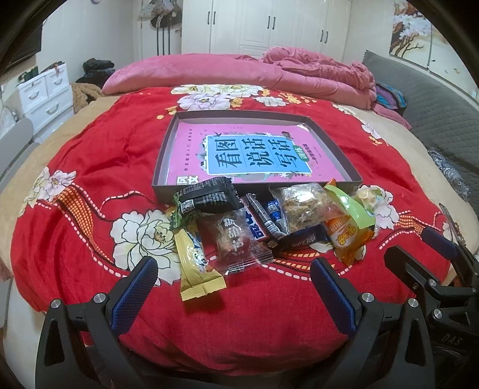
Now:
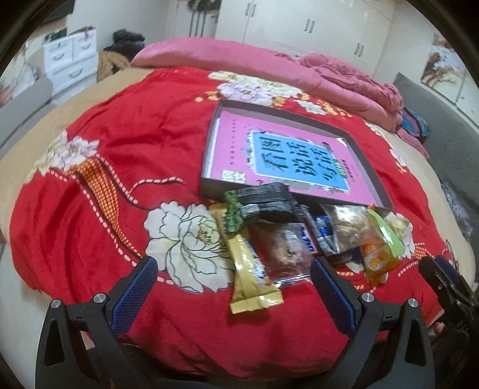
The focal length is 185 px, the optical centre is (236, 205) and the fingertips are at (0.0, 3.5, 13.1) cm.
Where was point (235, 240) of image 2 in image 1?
[179, 234]
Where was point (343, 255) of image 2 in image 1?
[302, 236]
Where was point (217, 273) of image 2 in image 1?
[171, 267]
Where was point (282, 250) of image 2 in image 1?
[224, 238]
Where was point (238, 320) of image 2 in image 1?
[195, 308]
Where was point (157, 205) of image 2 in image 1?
[119, 216]
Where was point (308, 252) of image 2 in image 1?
[250, 237]
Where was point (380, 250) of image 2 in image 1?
[346, 224]
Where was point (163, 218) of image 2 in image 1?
[124, 226]
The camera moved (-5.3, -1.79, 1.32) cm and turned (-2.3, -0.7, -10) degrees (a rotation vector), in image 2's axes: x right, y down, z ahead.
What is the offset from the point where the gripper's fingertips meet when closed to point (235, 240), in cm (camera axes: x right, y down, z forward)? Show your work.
In image 1: (179, 234)
Lens distortion: small
With the camera's turn undone = (179, 234) rotated by (2.3, 0.7, 10) degrees = (178, 216)
Shift in x = 178 - 235 = -57 px
Pixels from centre = 178 - 236 = -58 px
Depth = (focal length × move right - pixels from centre × move ahead) / shift = (185 × (-5.3) - (-58) × 1.32) / (-57) = (-980.5 - (-76.56)) / (-57) = -903.94 / (-57) = 15.9 cm
Right of the camera = (x - centre x) × depth / focal length = (235 - 236) × 15.9 / 185 = -0.1 cm
Down from the camera = (y - centre y) × depth / focal length = (240 - 205) × 15.9 / 185 = 3.0 cm
Offset = (right, down, depth) - fingertips = (-0.1, 3.0, 15.9) - (0.0, 3.5, 13.1) = (-0.1, -0.5, 2.8) cm
If I closed now, would that point be between the fingertips? no
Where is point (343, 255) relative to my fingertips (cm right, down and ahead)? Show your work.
In image 1: (302, 236)
Lens distortion: too large to triangulate
Estimated depth ≈ 17.6 cm
Right of the camera ≈ 12.0 cm
Down from the camera ≈ 5.7 cm
Offset = (right, down, depth) - fingertips = (12.0, 5.7, 17.6) - (0.0, 3.5, 13.1) = (12.0, 2.2, 4.5) cm
If I closed now, would that point be between the fingertips? no
